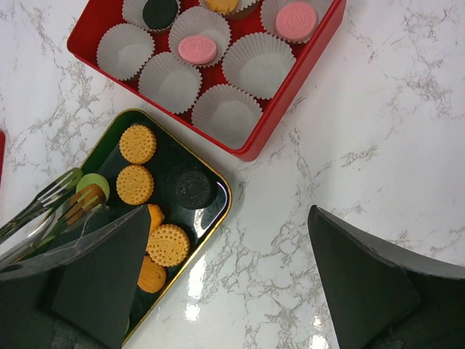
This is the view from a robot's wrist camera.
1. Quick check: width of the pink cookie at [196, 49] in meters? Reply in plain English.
Close to 0.045 meters.
